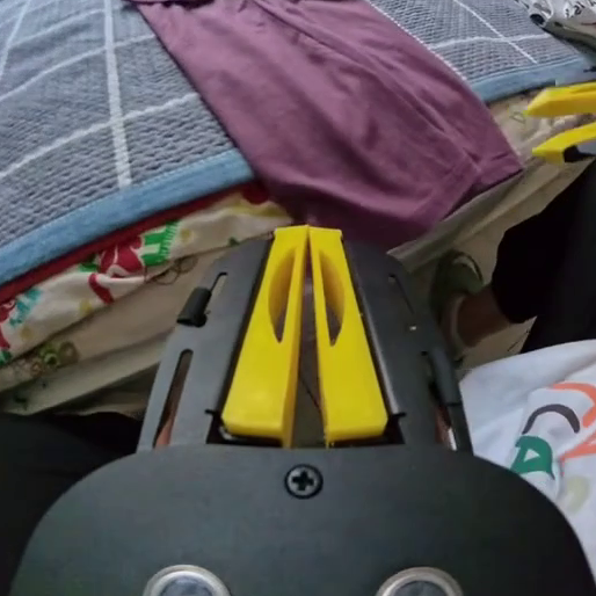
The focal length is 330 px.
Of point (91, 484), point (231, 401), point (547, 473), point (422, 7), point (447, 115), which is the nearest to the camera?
point (91, 484)

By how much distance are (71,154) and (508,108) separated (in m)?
0.46

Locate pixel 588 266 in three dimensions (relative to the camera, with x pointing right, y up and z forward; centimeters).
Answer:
(28.7, 1.6, 24.5)

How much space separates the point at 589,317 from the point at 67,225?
1.491 ft

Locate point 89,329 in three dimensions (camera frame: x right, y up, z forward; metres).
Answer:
(-0.150, -0.029, 0.212)

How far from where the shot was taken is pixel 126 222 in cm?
20.7

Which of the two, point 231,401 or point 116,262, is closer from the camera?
point 231,401

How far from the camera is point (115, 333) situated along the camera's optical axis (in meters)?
0.22

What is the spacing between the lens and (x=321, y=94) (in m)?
0.24

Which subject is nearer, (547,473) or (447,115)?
(547,473)

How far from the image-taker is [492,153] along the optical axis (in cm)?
26.1

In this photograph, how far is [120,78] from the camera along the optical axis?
264mm

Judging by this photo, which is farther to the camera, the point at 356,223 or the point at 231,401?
the point at 356,223

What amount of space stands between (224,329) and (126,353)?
18.8cm

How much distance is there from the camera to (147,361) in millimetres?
238

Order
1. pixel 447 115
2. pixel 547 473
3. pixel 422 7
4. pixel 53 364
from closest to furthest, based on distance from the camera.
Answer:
pixel 547 473 < pixel 53 364 < pixel 447 115 < pixel 422 7

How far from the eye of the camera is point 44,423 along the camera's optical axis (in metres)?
0.22

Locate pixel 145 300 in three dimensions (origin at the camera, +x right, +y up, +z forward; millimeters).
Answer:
(-107, -5, 218)

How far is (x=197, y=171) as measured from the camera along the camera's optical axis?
22.3 centimetres

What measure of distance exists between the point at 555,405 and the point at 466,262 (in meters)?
0.60

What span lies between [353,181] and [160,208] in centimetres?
14.5

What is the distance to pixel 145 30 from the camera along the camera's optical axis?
0.30 m
